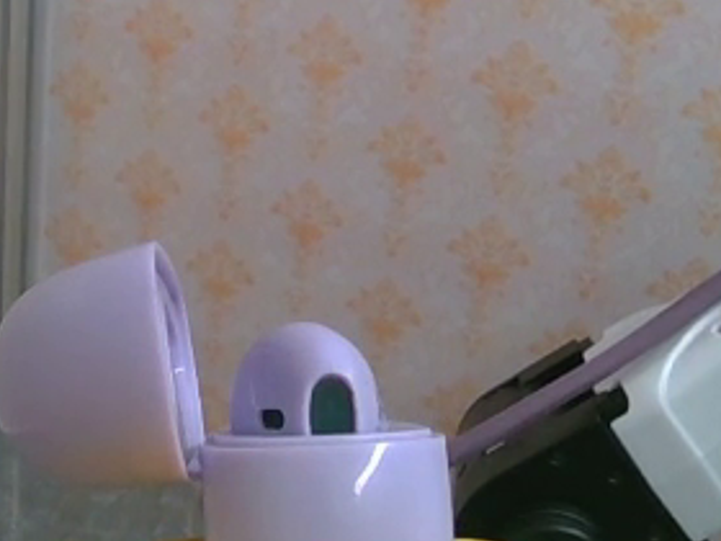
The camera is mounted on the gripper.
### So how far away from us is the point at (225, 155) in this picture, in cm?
78.5 cm

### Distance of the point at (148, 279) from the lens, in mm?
80 mm

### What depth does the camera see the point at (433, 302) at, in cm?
75.2 cm

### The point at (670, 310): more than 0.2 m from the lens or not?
yes

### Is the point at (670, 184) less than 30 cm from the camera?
no

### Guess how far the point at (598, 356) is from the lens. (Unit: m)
0.323 m

